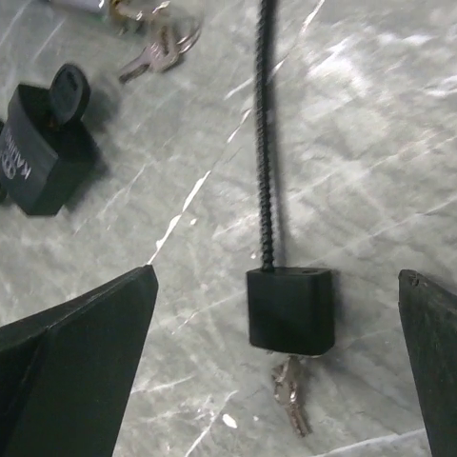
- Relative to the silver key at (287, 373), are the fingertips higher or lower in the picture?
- higher
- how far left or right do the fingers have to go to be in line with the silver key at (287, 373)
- 0.4 cm to the right
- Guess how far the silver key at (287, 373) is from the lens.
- 18.0 cm
